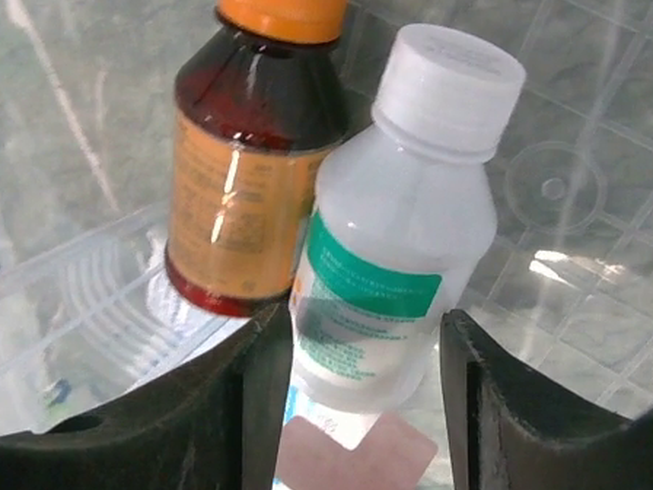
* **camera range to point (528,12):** 13.0 cm
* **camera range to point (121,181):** 24.4 cm
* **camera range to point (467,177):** 12.3 cm
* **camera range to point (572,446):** 4.4 cm
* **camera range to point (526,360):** 17.6 cm
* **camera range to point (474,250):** 13.1 cm
